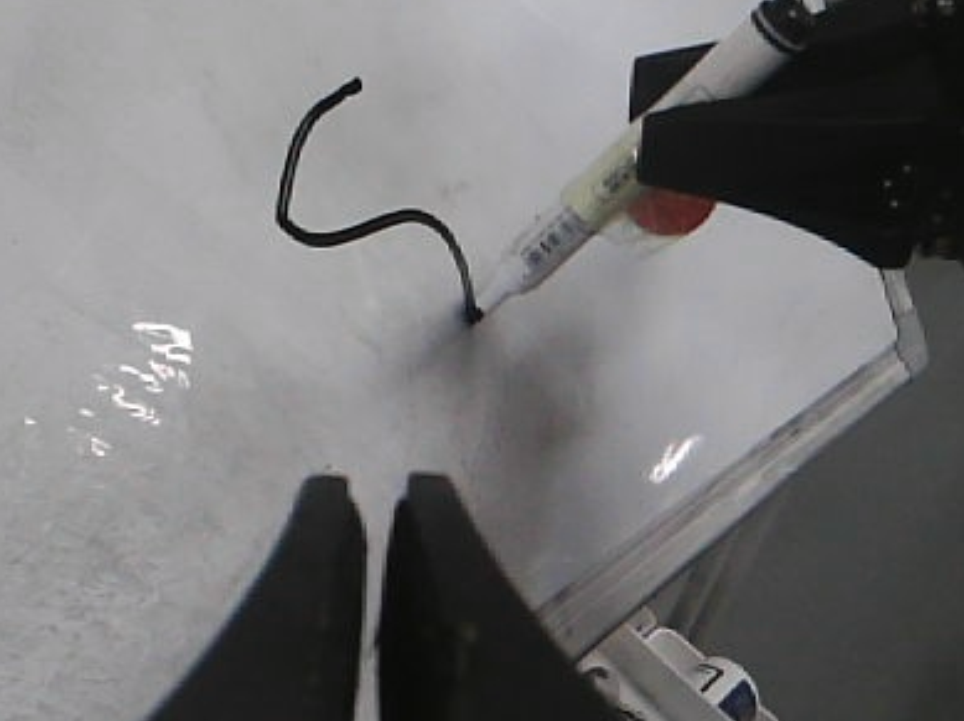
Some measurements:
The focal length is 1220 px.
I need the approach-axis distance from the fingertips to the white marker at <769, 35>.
0.206 m.
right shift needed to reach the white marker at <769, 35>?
Yes.
